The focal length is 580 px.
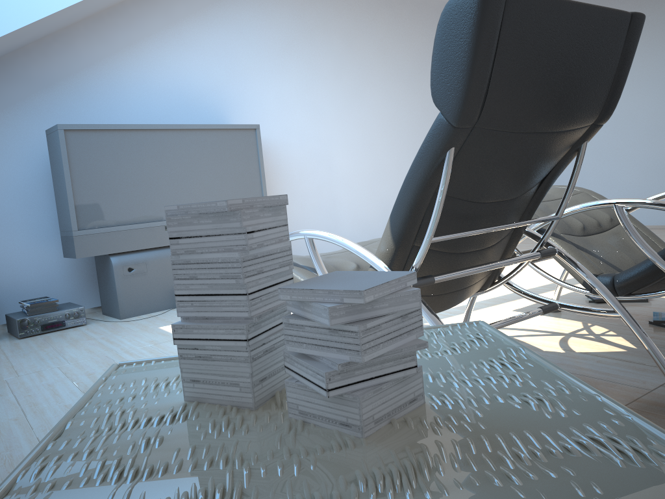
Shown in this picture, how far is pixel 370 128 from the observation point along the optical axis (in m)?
6.35

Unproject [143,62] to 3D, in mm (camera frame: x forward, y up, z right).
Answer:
(4897, 1593, -1610)

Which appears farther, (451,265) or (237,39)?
(237,39)

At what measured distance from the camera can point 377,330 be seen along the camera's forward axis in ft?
2.24

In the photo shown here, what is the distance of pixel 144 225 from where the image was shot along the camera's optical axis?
4.43m

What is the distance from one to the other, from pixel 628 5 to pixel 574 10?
20.4 feet

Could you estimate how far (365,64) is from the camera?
20.6 ft

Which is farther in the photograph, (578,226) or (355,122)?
(355,122)

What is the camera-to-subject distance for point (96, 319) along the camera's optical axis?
4.40 metres

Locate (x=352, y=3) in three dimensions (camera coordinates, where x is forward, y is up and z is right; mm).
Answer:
(6158, 2628, 212)

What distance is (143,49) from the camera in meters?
4.90

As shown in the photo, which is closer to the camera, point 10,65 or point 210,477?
point 210,477

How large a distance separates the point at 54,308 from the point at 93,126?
133 centimetres

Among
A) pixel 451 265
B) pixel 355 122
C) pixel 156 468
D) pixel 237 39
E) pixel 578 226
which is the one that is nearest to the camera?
pixel 156 468

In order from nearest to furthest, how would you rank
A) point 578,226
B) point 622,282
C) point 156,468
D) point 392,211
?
point 156,468
point 392,211
point 622,282
point 578,226

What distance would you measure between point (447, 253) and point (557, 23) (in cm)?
74

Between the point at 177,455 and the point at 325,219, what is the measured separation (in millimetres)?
5379

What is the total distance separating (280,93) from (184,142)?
55.5 inches

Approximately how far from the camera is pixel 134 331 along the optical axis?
151 inches

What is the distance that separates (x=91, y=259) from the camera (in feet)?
15.4

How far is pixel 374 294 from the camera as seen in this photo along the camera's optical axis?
2.21 ft

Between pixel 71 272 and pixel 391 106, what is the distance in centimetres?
381

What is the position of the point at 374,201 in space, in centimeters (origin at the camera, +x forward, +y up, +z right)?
(641, 54, 47)
